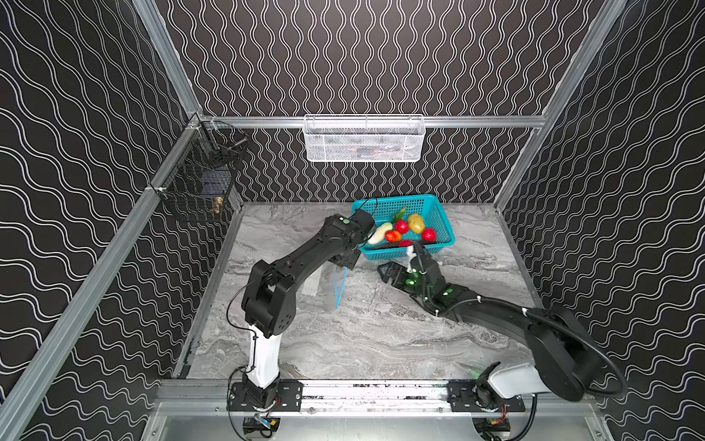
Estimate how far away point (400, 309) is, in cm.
92.3
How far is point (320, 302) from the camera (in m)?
0.94
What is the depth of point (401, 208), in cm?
112.3
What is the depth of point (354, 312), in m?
0.92
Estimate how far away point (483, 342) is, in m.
0.86
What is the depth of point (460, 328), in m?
0.89
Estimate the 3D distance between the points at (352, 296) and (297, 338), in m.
0.22
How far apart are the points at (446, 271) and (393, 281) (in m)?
0.33
